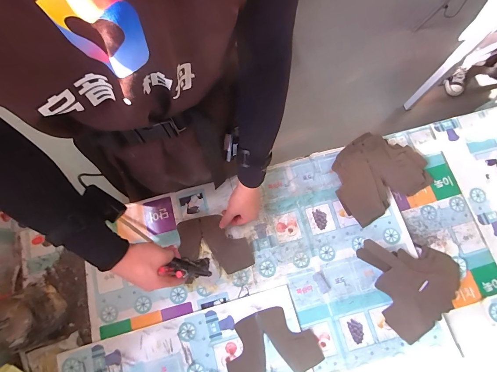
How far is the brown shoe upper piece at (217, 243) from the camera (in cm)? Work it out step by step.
Edge pixels: (176, 227), (254, 255)
Physical span ≈ 19.5 cm
Span in the image = sqrt((254 - 176)^2 + (255 - 227)^2) = 83 px
Focal length ≈ 270 px
Depth = focal length * physical span / span in the image = 270 * 19.5 / 83 = 63.4 cm
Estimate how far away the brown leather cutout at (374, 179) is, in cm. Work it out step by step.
Edge pixels: (343, 207), (422, 156)
Physical span ≈ 23.3 cm
Span in the image = sqrt((422 - 343)^2 + (207 - 156)^2) = 94 px
Depth = focal length * physical span / span in the image = 270 * 23.3 / 94 = 66.9 cm
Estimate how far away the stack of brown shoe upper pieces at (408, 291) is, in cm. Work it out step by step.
Edge pixels: (405, 251), (406, 342)
Physical span ≈ 20.2 cm
Span in the image = sqrt((406 - 405)^2 + (342 - 251)^2) = 91 px
Depth = focal length * physical span / span in the image = 270 * 20.2 / 91 = 59.9 cm
